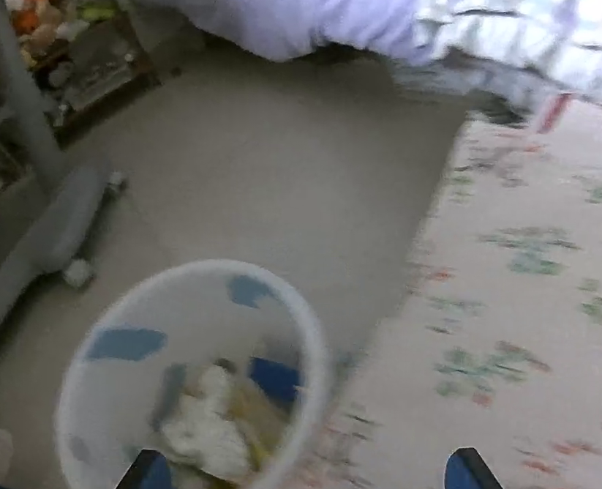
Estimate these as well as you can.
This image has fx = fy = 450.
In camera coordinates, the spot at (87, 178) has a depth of 96 centimeters.
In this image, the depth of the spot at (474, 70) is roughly 49 centimeters.
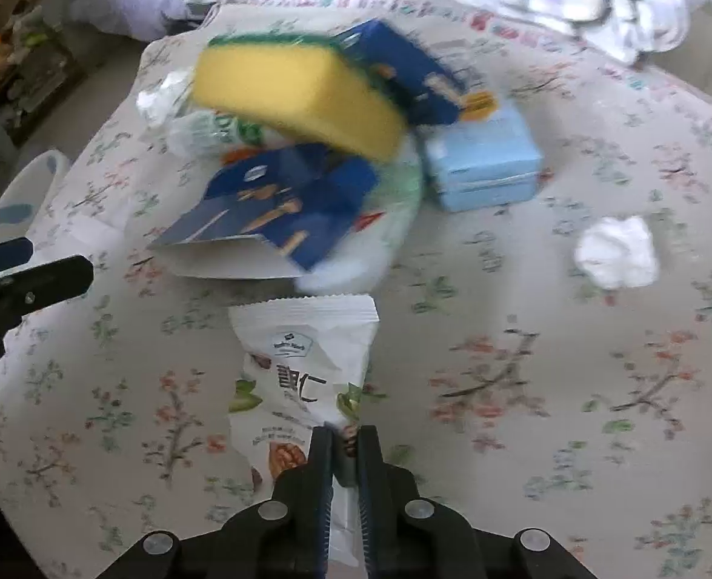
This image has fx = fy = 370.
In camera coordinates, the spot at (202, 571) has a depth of 5 centimeters.
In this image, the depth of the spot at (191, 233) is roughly 16 centimeters.
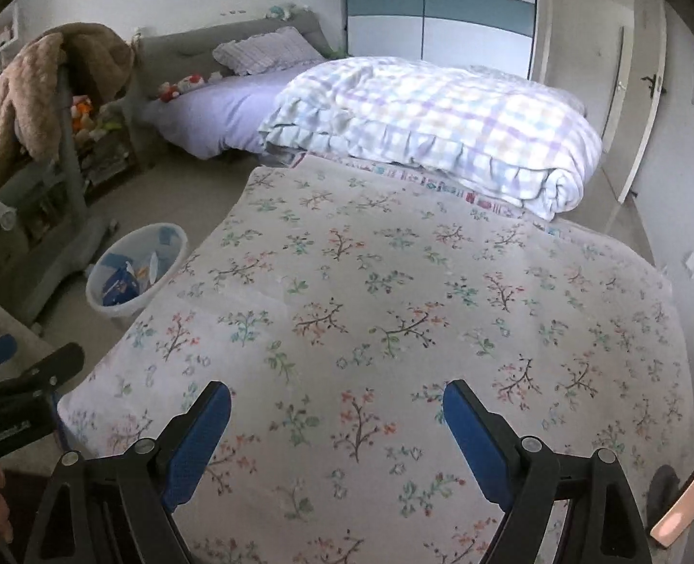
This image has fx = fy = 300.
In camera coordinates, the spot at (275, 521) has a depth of 16 centimeters.
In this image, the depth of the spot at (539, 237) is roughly 38 centimeters.
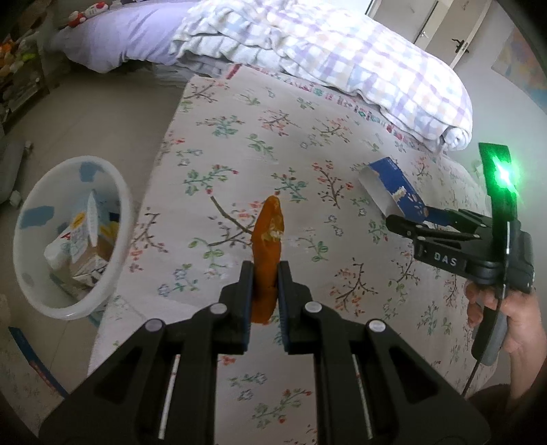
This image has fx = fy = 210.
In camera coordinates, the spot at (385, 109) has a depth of 30 centimeters.
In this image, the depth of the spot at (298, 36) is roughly 28 centimeters.
